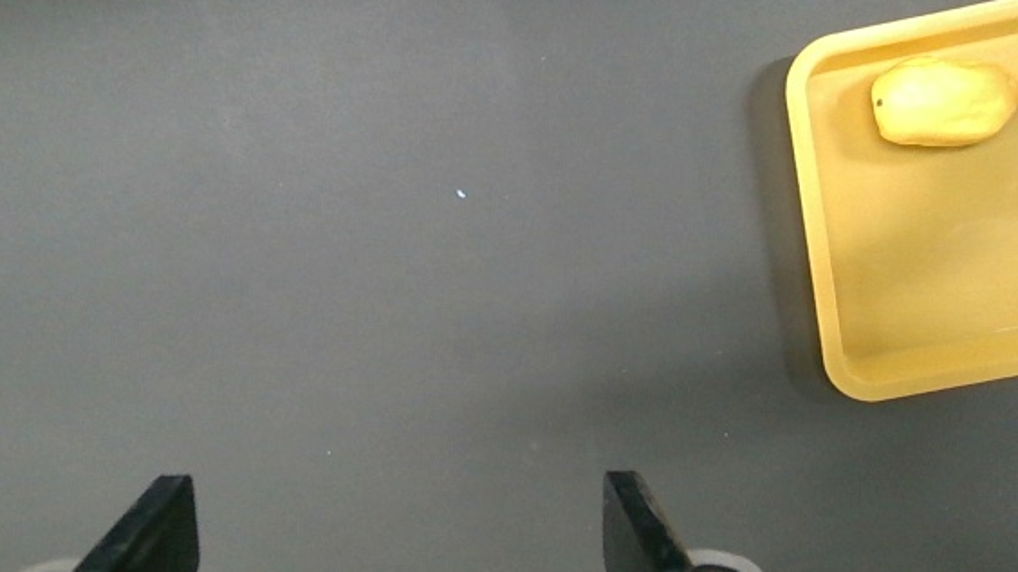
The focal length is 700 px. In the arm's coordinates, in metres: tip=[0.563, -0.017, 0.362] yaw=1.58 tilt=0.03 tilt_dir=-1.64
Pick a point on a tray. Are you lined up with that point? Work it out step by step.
Tray: at (823, 298)
Going straight down, the gripper lands at: (449, 295)
Gap right in the picture ≈ 0.268 m
Gap up in the picture ≈ -0.001 m
Picture right, in the arm's axes = (cos(yaw), sin(yaw)) = (cos(1.58), sin(1.58)) = (-0.009, 1.000)
Picture up, in the arm's axes = (-sin(yaw), cos(yaw)) = (-1.000, -0.009)
Move = gap right × picture right + gap up × picture up = 0.268 × (-0.009, 1.000) + (-0.001) × (-1.000, -0.009) = (-0.001, 0.268) m
New position = tip + move = (0.563, -0.017) + (-0.001, 0.268) = (0.562, 0.251) m
Length of the move = √((-0.001)² + 0.268²) = 0.268 m
Lined up (within 0.02 m)? 0.268 ≥ 0.02, so no
